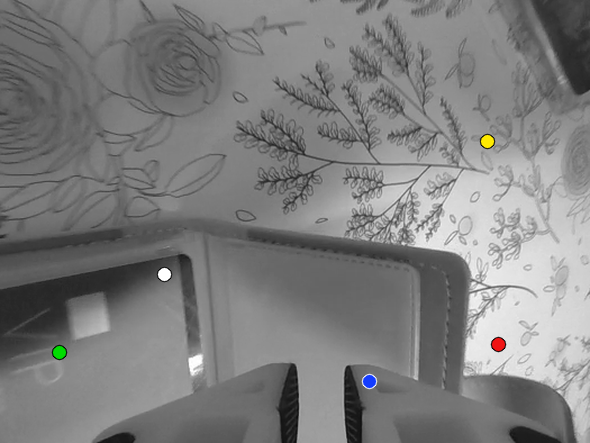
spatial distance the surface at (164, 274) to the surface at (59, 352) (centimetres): 3.1
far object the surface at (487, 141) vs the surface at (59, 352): surface at (487, 141)
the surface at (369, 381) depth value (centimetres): 7.8
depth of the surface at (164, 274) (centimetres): 12.4
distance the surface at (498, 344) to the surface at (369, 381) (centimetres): 17.6
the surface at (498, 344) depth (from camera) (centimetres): 22.3
